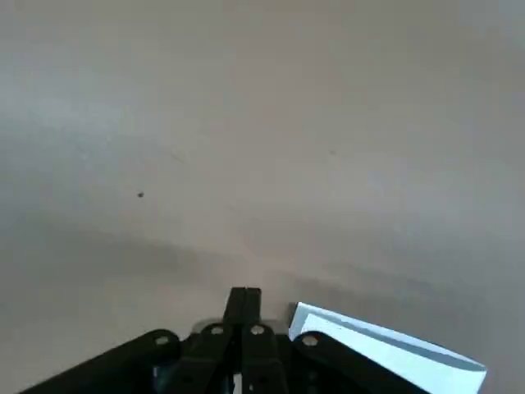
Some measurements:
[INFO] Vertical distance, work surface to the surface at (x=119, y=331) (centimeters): 0.0
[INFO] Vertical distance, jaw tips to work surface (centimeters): 7.7
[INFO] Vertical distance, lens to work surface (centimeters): 23.0
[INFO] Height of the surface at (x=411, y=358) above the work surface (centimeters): 1.6
